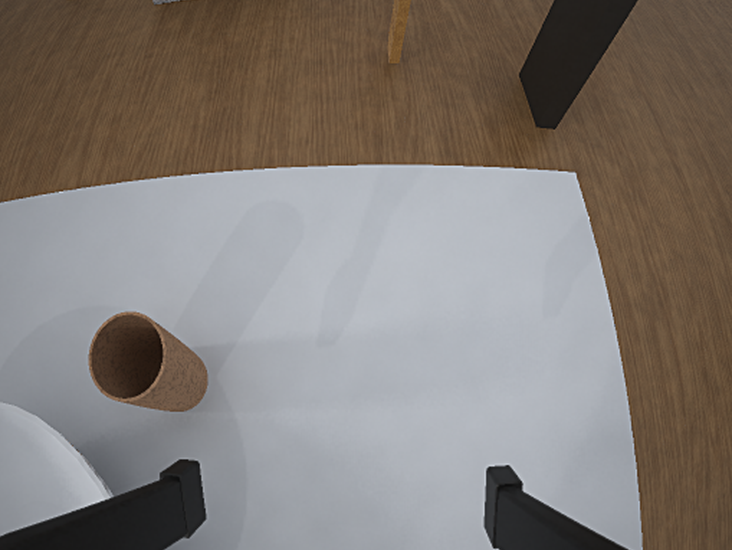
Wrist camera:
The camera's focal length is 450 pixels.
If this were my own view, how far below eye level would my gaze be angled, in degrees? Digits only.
68
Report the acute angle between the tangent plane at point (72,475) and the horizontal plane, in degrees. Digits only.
40
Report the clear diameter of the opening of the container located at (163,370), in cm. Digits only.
4
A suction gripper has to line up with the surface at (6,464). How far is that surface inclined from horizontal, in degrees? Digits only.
38
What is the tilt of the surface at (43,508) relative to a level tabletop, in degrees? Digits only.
0
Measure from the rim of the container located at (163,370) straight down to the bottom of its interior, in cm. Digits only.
6
